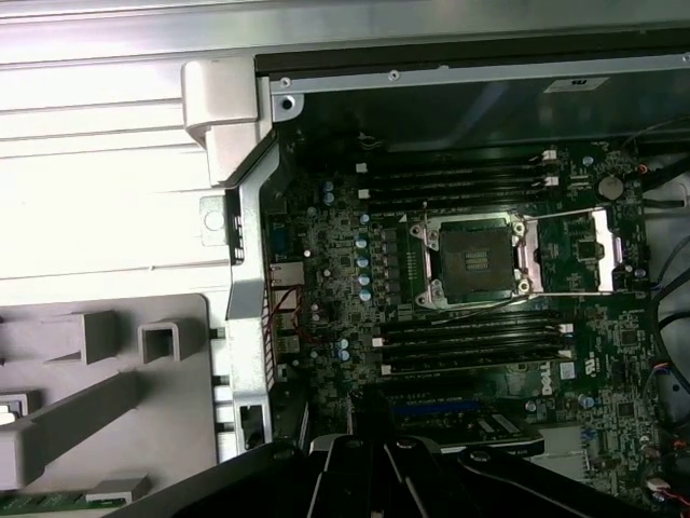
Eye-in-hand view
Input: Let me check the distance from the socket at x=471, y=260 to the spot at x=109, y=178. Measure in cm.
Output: Around 31.1 cm
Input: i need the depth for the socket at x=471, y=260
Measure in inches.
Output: Around 13.5 in
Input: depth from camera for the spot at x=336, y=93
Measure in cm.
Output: Around 20.0 cm
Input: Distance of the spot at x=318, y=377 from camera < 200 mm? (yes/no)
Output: No
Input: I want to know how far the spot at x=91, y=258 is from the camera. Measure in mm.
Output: Around 360 mm
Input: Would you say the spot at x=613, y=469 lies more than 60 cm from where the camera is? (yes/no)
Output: No
